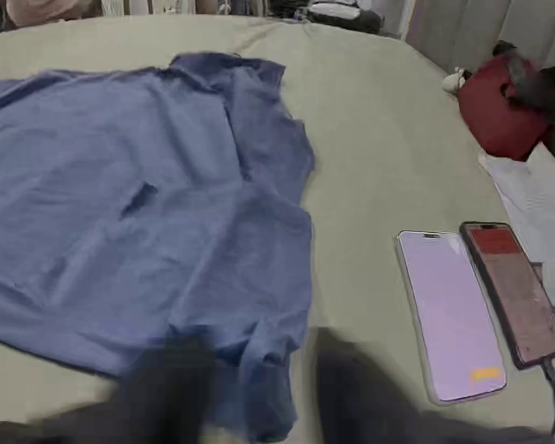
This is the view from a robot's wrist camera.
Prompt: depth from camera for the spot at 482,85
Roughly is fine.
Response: about 45cm

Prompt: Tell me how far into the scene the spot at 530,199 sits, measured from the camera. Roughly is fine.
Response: about 33cm

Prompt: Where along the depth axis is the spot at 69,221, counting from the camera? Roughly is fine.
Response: about 23cm

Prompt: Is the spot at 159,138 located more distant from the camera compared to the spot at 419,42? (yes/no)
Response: no

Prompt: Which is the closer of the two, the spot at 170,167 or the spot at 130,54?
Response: the spot at 170,167

